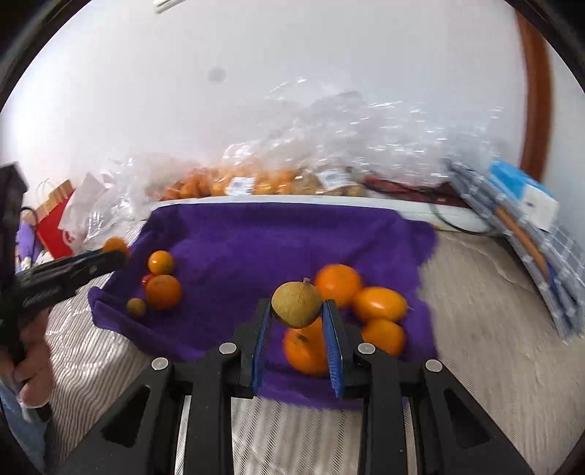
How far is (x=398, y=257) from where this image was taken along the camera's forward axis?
202 millimetres

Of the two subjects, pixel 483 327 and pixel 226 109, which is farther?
pixel 226 109

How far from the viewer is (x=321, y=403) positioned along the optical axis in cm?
12.4

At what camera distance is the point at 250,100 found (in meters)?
0.359

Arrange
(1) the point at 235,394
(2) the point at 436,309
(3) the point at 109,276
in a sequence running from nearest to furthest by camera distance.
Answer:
(1) the point at 235,394
(2) the point at 436,309
(3) the point at 109,276

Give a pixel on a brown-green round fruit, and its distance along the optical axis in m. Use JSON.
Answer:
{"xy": [297, 303], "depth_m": 0.111}

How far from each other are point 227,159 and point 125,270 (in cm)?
27.8

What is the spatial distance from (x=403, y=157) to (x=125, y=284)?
43.1 centimetres

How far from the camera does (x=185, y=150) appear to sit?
1.432 ft

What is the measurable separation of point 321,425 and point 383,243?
0.185 m

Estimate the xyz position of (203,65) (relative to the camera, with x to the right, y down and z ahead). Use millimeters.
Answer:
(-188, -368, 312)

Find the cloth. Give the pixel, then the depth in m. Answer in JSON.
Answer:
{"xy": [256, 238], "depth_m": 0.282}

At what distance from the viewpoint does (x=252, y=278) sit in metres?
0.232

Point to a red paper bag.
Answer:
(55,227)

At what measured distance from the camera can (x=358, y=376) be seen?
0.223 ft

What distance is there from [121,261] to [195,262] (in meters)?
0.108

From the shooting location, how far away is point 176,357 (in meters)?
0.141

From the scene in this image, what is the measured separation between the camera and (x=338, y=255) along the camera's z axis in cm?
23.7

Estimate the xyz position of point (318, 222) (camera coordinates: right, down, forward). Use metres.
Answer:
(0.026, -0.032, 0.272)

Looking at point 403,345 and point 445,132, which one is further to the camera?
point 445,132
